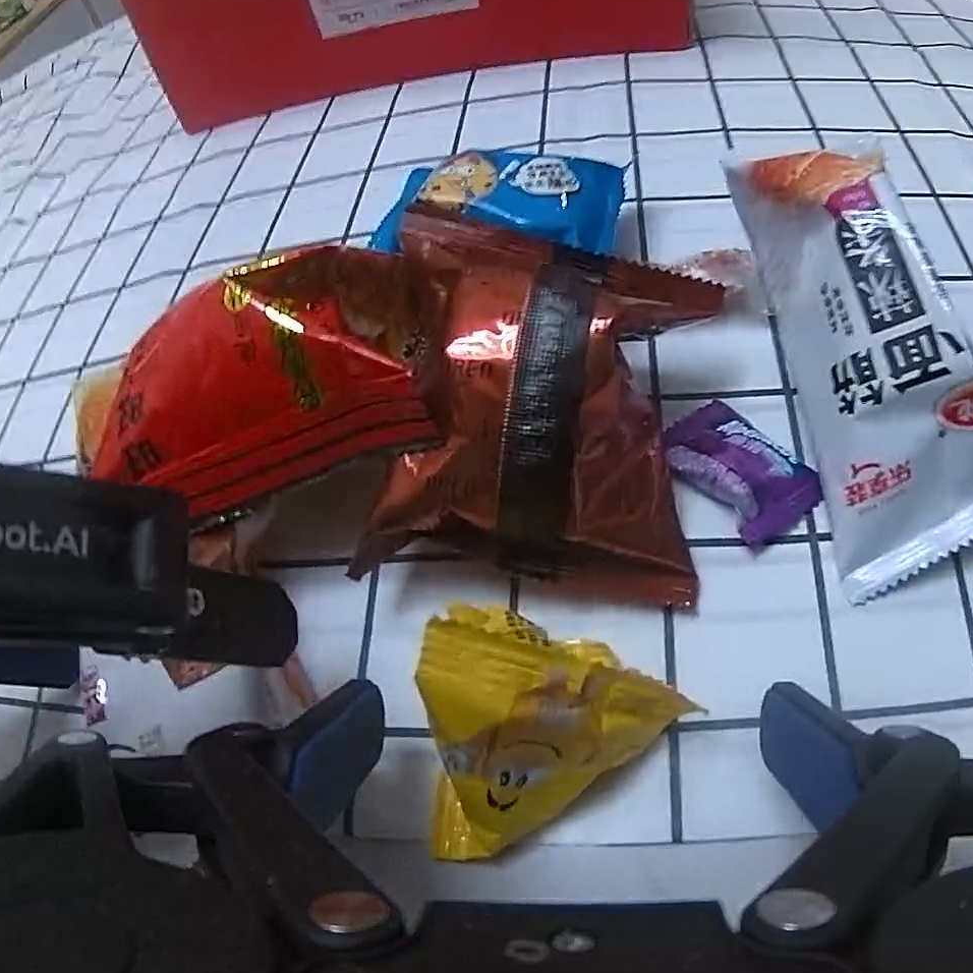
Width-wise, the purple candy @ <737, 468> comes in at 22 mm.
Of the yellow packet @ <529, 727> and the purple candy @ <737, 468>, the one nearer the lens is the yellow packet.
Out of the brown bag @ <538, 421> and the open red cardboard box @ <409, 14>, the one further from the camera is the open red cardboard box.
